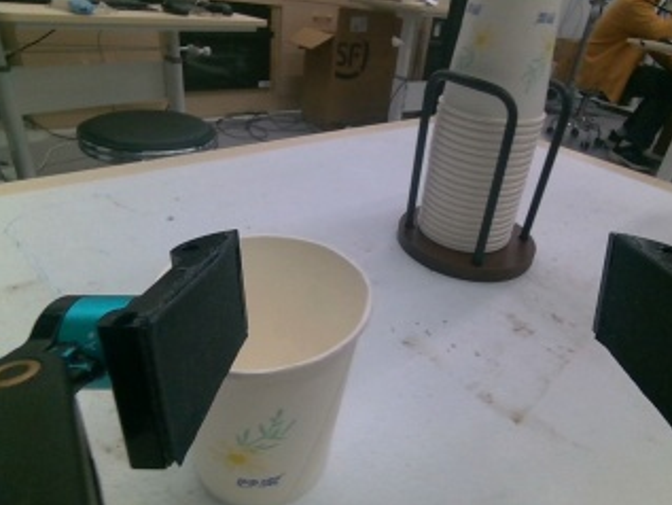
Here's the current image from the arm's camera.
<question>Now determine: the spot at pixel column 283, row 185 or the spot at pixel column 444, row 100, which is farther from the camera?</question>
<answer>The spot at pixel column 283, row 185.</answer>
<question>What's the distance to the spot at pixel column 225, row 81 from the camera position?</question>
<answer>105.5 inches.</answer>
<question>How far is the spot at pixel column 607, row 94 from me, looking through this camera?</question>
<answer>107.4 inches.</answer>
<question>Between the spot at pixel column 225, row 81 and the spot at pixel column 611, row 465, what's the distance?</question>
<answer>110.4 inches.</answer>
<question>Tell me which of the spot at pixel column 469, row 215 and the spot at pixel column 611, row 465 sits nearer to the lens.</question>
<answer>The spot at pixel column 611, row 465.</answer>
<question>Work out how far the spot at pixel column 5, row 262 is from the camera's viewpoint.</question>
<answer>11.5 inches.</answer>
